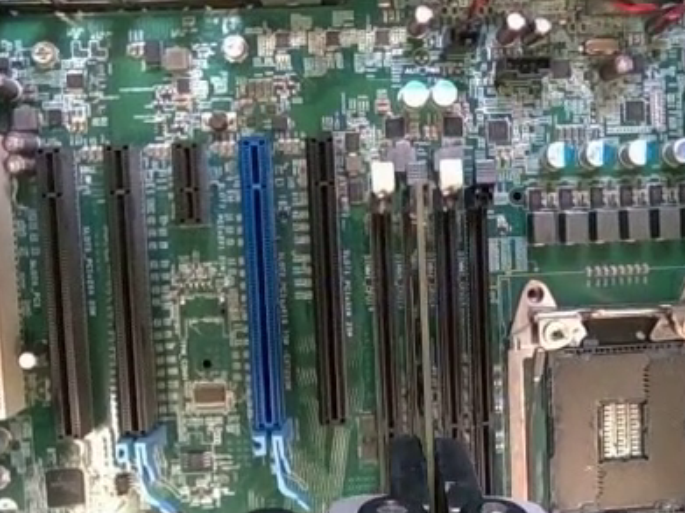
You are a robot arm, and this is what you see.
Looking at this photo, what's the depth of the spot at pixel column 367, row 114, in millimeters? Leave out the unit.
223
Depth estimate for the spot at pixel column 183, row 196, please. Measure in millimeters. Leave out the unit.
213
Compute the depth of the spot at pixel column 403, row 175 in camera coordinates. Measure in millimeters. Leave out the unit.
220
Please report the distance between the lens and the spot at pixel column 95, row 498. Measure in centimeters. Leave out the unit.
22.4
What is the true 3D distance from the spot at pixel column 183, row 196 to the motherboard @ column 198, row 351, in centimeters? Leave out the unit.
5.0
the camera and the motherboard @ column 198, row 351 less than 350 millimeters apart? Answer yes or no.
yes
